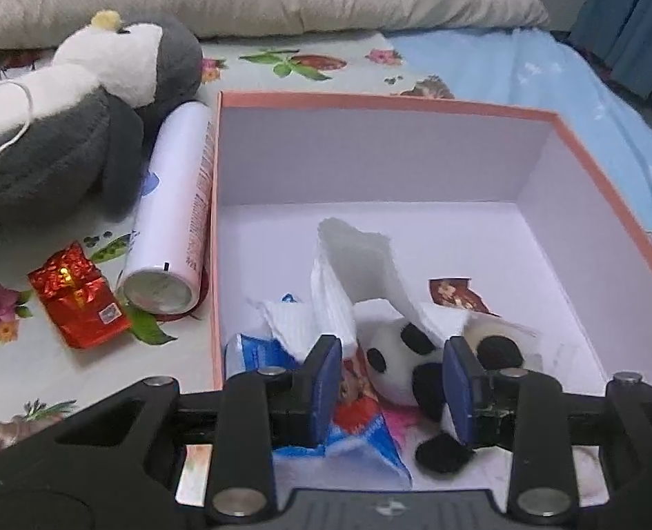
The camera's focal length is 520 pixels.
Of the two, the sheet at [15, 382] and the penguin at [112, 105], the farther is the penguin.
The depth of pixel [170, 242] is 36.1 cm.
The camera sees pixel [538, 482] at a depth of 6.3 cm.
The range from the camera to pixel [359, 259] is 28.0 cm.
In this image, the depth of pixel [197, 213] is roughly 39.3 cm.
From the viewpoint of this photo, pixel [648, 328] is 33.4 cm away.
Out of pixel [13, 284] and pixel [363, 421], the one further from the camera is pixel [13, 284].
